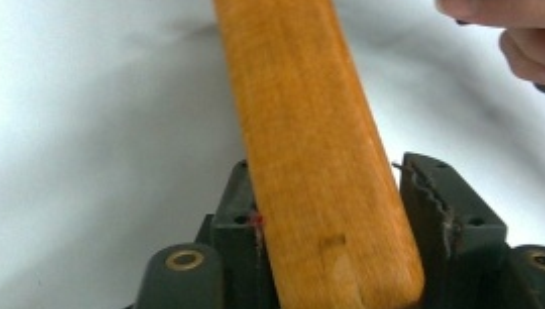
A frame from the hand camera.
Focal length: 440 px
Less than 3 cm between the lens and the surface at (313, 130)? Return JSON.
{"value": false}
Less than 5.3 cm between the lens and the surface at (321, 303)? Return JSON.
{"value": false}
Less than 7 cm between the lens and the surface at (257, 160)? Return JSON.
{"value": false}
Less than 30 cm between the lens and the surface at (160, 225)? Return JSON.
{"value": true}
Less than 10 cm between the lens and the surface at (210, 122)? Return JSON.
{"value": false}
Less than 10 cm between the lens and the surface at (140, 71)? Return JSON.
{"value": false}
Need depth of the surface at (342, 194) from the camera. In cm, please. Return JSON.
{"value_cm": 8}
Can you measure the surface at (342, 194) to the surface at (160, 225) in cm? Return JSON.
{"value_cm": 10}
